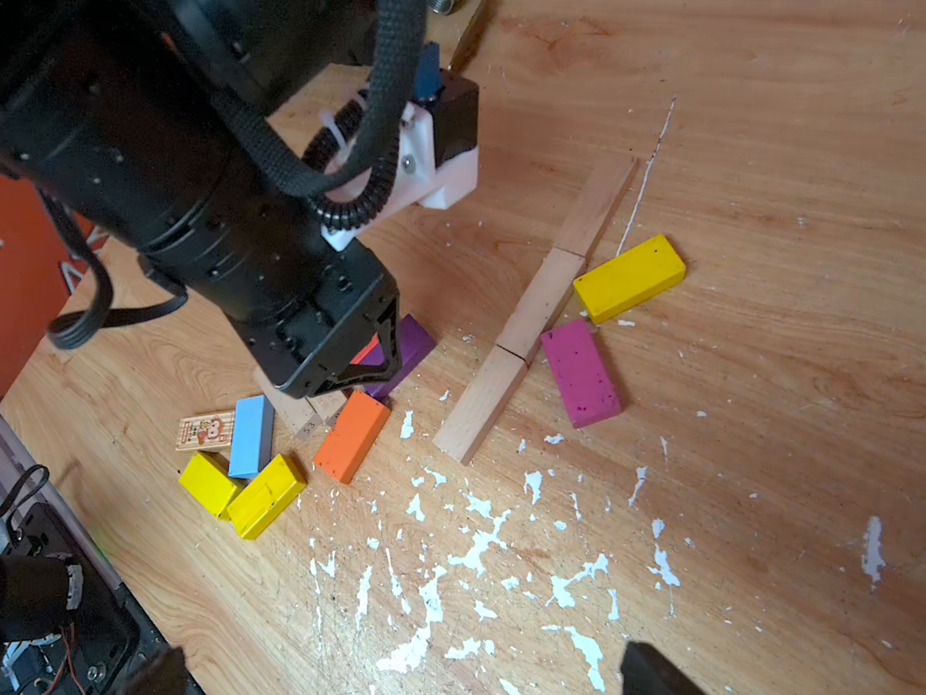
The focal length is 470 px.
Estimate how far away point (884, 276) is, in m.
0.253
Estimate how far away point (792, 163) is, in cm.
29.0
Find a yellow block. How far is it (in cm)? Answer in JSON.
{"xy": [647, 269], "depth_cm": 29.3}
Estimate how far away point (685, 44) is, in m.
0.343
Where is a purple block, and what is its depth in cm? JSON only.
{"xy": [587, 391], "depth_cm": 28.3}
